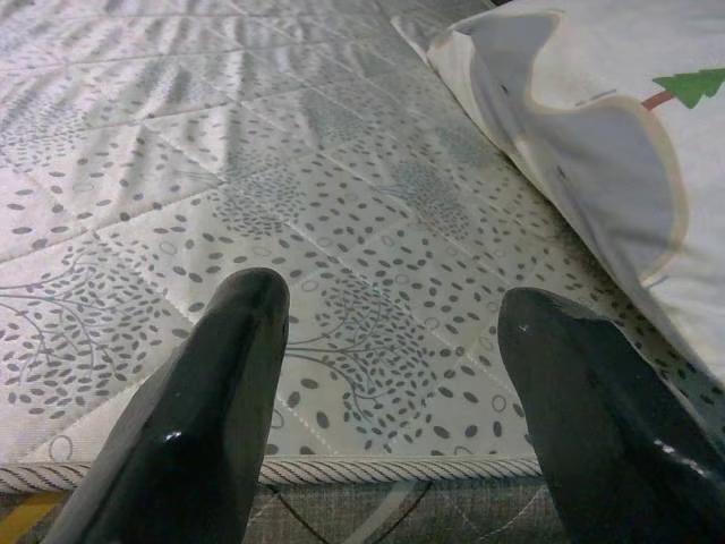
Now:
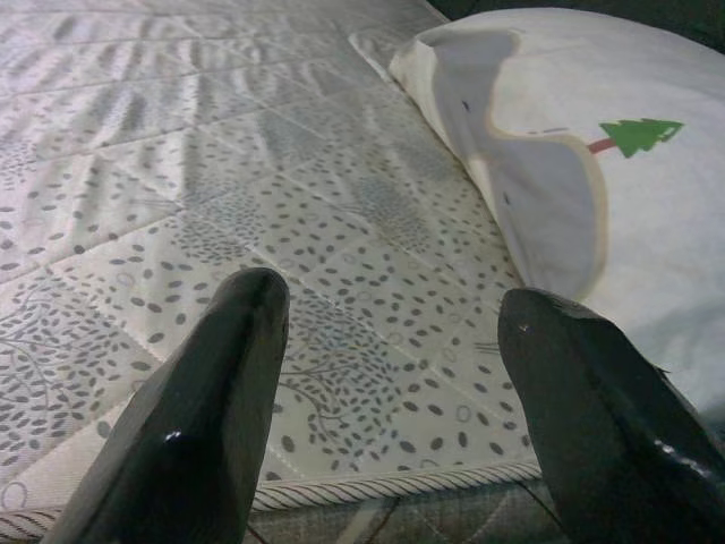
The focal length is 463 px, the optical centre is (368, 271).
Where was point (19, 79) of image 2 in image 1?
[72, 50]
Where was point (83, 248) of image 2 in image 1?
[128, 216]
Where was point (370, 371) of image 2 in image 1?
[406, 354]
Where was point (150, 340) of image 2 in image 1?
[190, 309]
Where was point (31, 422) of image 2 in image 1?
[77, 379]
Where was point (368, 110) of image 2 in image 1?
[410, 94]
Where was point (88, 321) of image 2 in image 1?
[132, 286]
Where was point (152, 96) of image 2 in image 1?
[197, 71]
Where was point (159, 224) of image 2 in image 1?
[201, 196]
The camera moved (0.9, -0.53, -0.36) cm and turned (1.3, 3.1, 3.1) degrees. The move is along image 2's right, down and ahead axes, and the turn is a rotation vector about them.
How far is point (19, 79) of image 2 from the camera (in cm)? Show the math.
Match in image 1: (72, 50)
Lens distortion: small
Corrected for the turn = (72, 50) rotated by (-1.3, -3.1, -3.1) degrees = (27, 72)
Disparity in x = 27 - 19 = 8 px, too small to triangulate
Estimated depth ≈ 40.9 cm
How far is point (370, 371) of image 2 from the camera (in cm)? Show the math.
Match in image 1: (406, 354)
Lens distortion: small
Corrected for the turn = (406, 354) rotated by (-1.3, -3.1, -3.1) degrees = (386, 363)
Disparity in x = 386 - 370 = 16 px
Pixels from centre = 386 - 368 = 18 px
Depth = (focal length * move right - pixels from centre * move ahead) / disparity = (463 * 0.9 - 18 * (-0.36)) / 16 = (416.7 - (-6.48)) / 16 = 423.18 / 16 = 26.4 cm
